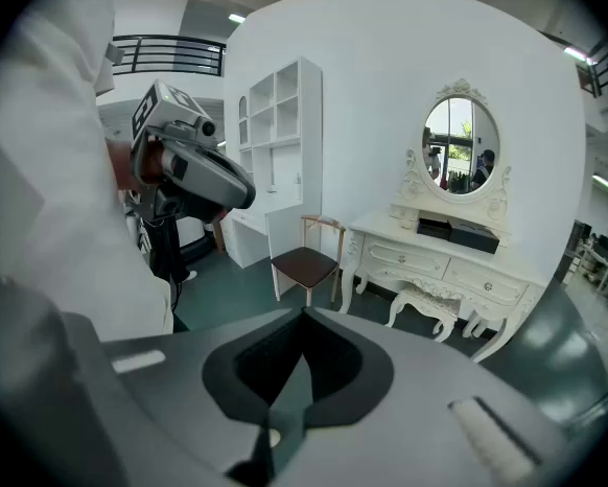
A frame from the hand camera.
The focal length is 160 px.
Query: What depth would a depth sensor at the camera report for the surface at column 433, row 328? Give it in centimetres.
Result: 101.7 centimeters or so.
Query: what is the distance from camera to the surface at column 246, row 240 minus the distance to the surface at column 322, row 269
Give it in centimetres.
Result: Around 68.4 centimeters, I think.
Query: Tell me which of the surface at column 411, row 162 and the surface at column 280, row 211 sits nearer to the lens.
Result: The surface at column 411, row 162.
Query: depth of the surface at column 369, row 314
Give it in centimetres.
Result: Estimated at 127.0 centimeters.
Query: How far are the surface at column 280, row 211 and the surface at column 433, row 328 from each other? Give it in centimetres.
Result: Best guess: 158.9 centimeters.
